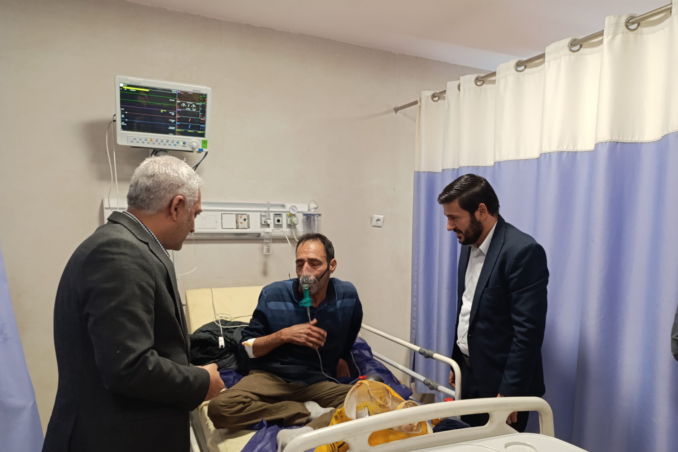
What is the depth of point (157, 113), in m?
2.265
